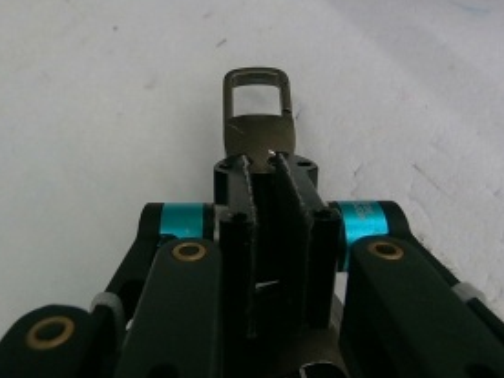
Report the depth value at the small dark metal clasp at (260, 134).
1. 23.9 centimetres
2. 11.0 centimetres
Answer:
2.
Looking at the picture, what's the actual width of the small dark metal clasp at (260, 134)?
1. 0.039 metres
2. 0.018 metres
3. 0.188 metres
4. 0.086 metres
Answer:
2.
